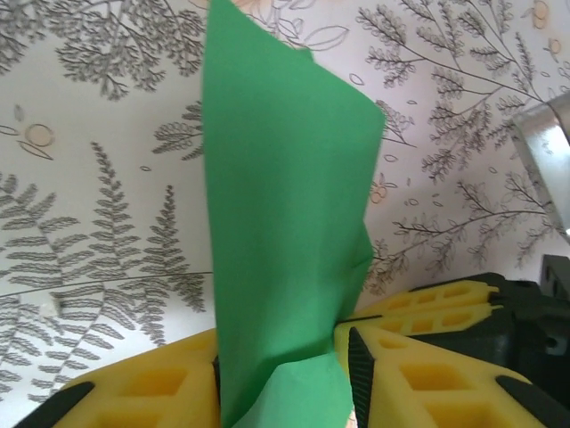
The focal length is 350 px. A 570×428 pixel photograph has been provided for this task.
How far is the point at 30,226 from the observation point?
0.373 feet

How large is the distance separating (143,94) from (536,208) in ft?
0.66

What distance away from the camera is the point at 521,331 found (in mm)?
103

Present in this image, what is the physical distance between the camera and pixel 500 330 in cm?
10.1

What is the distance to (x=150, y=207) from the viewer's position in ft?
0.41

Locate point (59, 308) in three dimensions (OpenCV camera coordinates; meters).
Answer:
(-0.079, 0.032, 0.118)

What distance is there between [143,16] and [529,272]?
220 mm

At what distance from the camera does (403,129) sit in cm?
15.6

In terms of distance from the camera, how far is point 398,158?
156 mm

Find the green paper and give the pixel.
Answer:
(285,179)

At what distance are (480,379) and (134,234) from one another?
11.2 centimetres

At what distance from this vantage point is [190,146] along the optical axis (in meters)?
0.13

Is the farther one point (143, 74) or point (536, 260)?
point (536, 260)

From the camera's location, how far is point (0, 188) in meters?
0.11

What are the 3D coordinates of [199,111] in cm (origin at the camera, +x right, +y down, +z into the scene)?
(-3.3, -3.8, 12.8)

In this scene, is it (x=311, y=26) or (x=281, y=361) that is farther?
(x=311, y=26)

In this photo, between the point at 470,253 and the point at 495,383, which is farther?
the point at 470,253

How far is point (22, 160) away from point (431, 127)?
162mm
